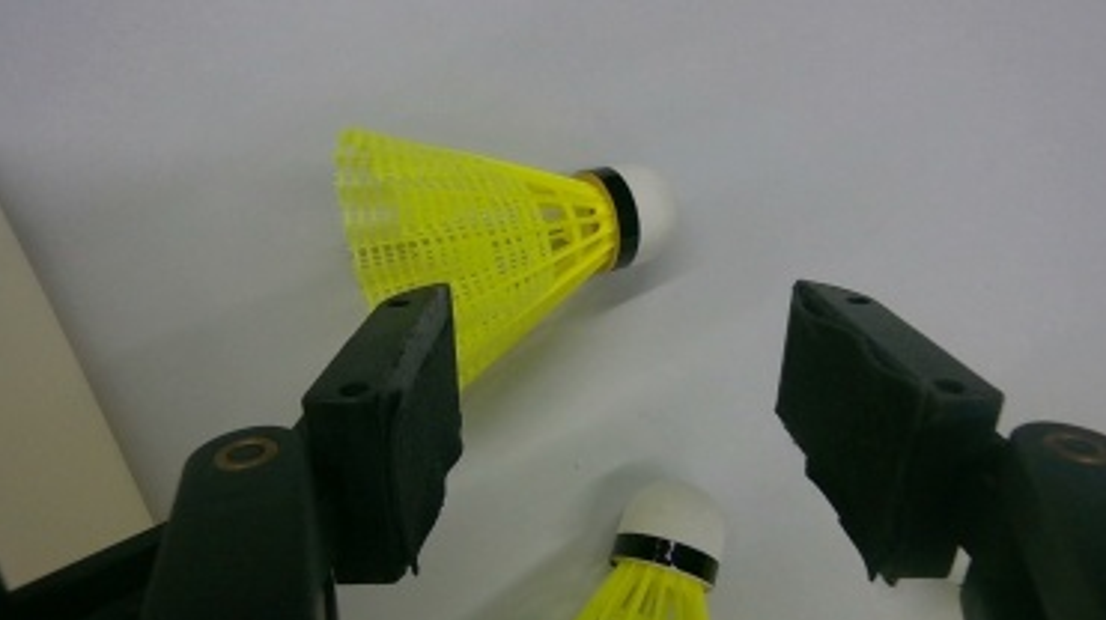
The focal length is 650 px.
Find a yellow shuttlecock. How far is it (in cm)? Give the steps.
Position in the image: (502, 231)
Opposite edges: (479, 373), (508, 163)
Size in pixels = sqrt((508 - 479)**2 + (373 - 163)**2) = 212 px
Physical size ~ 4.8 cm
Depth = focal length * physical size / size in pixels = 650 * 4.8 / 212 = 14.7 cm
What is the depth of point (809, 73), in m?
0.197
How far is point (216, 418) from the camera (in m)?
0.164
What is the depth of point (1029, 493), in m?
0.067
